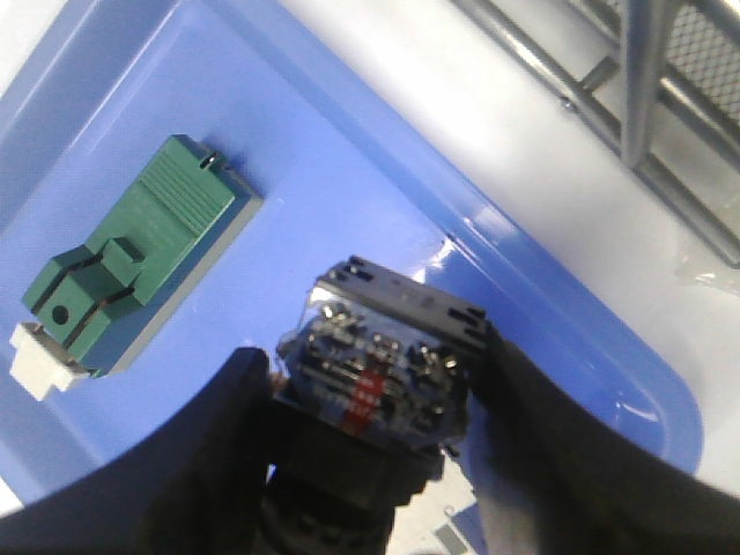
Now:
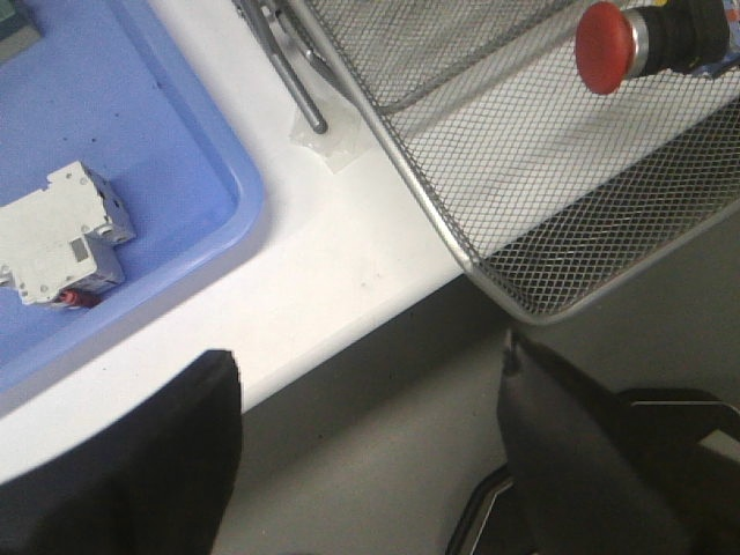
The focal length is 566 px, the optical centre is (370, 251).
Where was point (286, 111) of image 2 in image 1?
[659, 233]
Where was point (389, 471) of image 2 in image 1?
hidden
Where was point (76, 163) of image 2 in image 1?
hidden
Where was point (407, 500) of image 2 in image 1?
hidden
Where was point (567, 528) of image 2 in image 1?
on the gripper
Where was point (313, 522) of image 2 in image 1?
hidden
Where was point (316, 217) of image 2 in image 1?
out of view
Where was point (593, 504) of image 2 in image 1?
on the gripper
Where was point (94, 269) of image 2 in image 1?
out of view
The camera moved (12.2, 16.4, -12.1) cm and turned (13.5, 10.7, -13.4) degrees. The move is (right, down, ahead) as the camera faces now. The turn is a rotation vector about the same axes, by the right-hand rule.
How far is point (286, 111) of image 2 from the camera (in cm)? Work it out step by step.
In image 1: (659, 233)
Lens distortion: small
With the camera's turn undone = (659, 233) rotated by (-13.5, -10.7, 13.4) degrees = (525, 417)
Parallax in y = 417 − 111 = 306 px
Pixels from centre = 417 − 251 = 166 px
Depth = (focal length × move down − pixels from centre × move ahead) ÷ parallax = (566 × 16.4 − 166 × (-12.1)) ÷ 306 = (9282.4 − (-2008.6)) ÷ 306 = 11291 ÷ 306 = 36.9 cm
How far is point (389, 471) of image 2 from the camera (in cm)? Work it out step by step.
In image 1: hidden, so can't triangulate
Estimated depth ≈ 106.7 cm
